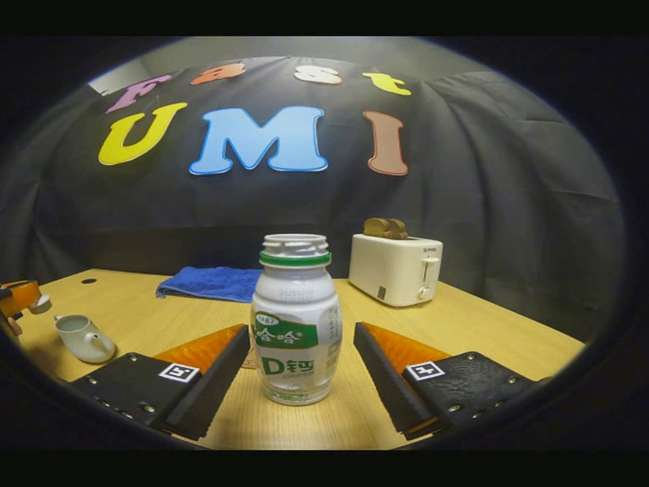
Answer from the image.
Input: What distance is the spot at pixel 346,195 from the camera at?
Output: About 58.0 centimeters.
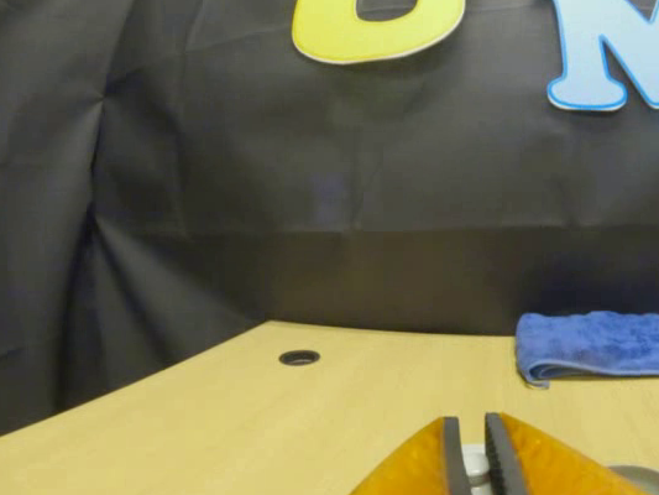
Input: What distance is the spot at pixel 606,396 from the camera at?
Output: About 31.3 centimeters.
